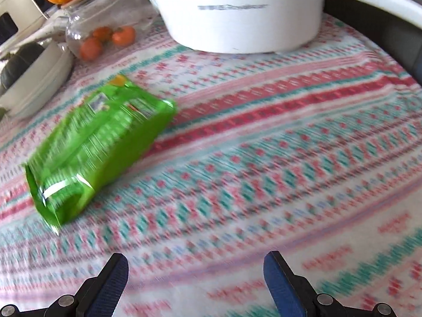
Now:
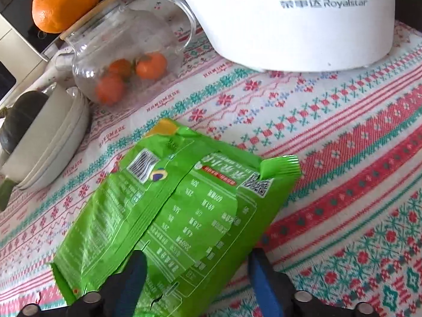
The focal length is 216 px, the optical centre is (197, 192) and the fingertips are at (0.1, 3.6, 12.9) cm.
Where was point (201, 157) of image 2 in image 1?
[129, 99]
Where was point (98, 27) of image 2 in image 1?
[90, 4]
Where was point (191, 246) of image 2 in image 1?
[108, 145]
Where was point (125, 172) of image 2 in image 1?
[86, 106]
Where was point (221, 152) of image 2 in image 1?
[143, 97]
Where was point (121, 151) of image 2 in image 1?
[87, 94]
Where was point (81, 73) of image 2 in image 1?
[71, 35]
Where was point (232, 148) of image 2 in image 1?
[151, 96]
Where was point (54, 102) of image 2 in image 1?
[48, 53]
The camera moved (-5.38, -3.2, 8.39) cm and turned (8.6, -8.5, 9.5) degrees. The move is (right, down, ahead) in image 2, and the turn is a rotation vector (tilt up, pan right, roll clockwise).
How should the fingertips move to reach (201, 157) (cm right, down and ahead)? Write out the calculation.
Match in image 1: (129, 99)
Lens distortion: too large to triangulate
Depth ≈ 13.8 cm
Right of the camera = (x − centre x) × depth / focal length = (201 − 197) × 13.8 / 216 = 0.3 cm
Down from the camera = (y − centre y) × depth / focal length = (157 − 192) × 13.8 / 216 = -2.2 cm
From the fingertips = (right, down, depth) − fingertips = (0.3, -2.2, 13.8) − (0.1, 3.6, 12.9) = (0.2, -5.8, 0.9) cm
Between the fingers? no
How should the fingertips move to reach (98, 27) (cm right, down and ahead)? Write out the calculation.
Match in image 1: (90, 4)
Lens distortion: too large to triangulate
Depth ≈ 15.6 cm
Right of the camera ≈ -10.2 cm
Down from the camera ≈ -17.0 cm
From the fingertips = (right, down, depth) − fingertips = (-10.2, -17.0, 15.6) − (0.1, 3.6, 12.9) = (-10.3, -20.6, 2.7) cm
Between the fingers? no
